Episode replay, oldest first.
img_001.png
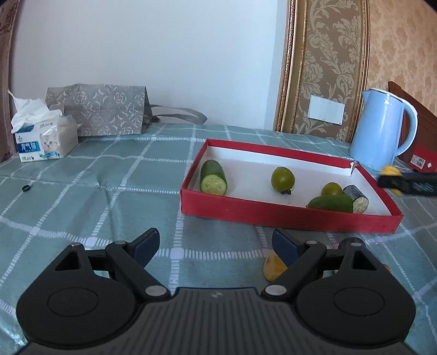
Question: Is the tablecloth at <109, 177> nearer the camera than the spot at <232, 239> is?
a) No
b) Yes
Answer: a

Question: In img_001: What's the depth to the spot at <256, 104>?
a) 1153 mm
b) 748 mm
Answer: b

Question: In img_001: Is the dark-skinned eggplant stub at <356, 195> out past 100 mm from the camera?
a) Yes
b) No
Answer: a

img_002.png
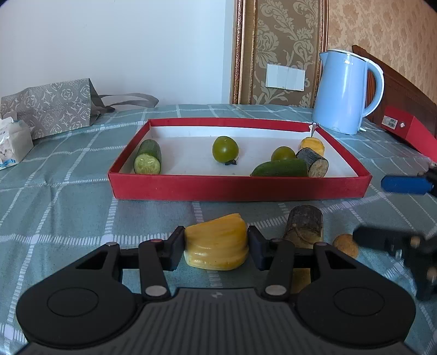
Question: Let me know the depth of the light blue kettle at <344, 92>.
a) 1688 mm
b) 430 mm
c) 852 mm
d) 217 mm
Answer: b

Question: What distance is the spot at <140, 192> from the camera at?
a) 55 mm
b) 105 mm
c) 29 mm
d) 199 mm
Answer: d

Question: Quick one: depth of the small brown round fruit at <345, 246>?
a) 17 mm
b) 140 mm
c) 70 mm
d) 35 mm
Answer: b

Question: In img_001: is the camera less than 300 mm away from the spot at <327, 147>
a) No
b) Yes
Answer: a

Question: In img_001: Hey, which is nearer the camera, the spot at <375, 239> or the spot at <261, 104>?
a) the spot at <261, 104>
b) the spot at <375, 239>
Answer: b

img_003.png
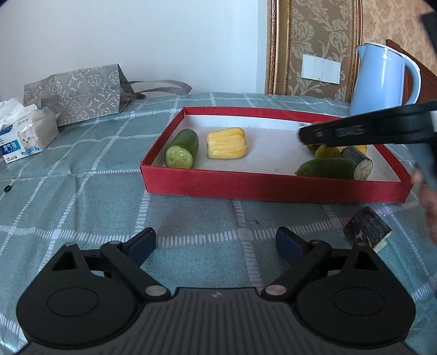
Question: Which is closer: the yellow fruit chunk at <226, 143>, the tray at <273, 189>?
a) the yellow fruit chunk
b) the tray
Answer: b

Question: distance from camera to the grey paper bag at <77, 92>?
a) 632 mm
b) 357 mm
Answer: b

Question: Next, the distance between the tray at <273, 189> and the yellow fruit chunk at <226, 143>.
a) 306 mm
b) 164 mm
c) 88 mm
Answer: c

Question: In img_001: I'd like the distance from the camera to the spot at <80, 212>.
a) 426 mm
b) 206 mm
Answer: b

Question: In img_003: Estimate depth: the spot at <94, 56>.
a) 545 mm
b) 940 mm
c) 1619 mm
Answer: a

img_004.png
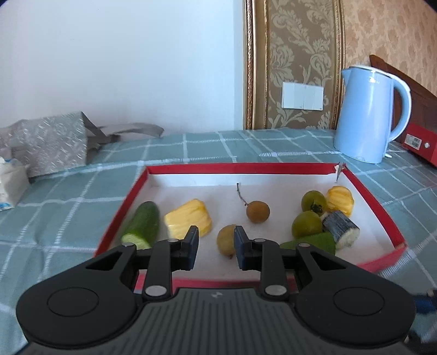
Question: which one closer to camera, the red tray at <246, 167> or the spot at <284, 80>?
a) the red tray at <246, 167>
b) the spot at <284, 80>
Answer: a

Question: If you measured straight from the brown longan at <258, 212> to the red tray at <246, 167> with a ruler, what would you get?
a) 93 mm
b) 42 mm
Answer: a

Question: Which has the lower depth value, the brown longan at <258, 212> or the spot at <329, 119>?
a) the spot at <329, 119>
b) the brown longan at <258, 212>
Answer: b

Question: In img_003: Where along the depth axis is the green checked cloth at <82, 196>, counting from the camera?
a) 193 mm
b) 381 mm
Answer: a

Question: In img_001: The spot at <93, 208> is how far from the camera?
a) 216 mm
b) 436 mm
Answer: a

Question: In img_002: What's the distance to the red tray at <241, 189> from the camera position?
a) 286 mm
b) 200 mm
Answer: b

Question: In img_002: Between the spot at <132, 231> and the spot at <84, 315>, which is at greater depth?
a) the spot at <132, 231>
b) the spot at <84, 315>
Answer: a

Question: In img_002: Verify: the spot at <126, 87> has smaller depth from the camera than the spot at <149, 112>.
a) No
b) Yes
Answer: a

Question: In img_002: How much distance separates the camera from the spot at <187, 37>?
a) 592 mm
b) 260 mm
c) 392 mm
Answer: a

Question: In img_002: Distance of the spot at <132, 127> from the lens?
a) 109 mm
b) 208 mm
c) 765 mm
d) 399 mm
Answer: d

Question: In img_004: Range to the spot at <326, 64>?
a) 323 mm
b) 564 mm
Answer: b

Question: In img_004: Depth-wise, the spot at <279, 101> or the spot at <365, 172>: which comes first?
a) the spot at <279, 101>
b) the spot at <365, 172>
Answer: b

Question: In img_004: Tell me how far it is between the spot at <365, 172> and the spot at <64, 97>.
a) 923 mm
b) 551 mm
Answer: a

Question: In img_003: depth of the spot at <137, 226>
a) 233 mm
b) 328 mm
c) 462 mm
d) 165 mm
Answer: d

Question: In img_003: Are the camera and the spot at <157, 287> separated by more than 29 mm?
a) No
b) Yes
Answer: b

